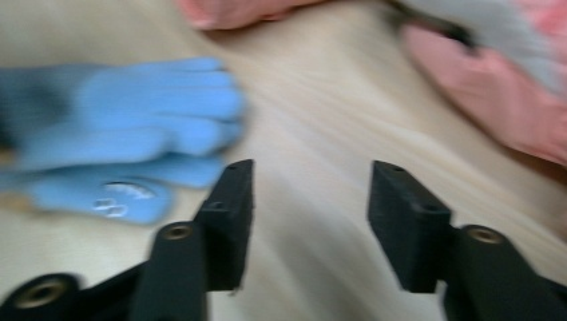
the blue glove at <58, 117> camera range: 133 mm
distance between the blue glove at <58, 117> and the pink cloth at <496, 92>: 191 mm
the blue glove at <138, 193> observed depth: 131 mm
